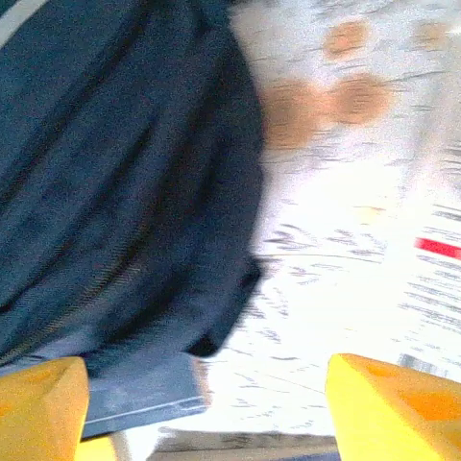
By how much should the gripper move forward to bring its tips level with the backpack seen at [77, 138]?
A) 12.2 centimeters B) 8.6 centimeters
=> A) 12.2 centimeters
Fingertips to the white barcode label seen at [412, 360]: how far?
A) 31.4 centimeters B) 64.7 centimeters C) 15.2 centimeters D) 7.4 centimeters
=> C) 15.2 centimeters
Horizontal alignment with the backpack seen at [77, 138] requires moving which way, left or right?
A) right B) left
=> B) left
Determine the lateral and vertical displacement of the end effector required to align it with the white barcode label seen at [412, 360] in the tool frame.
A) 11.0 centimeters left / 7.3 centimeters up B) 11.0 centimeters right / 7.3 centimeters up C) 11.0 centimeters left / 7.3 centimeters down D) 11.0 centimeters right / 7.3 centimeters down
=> D) 11.0 centimeters right / 7.3 centimeters down
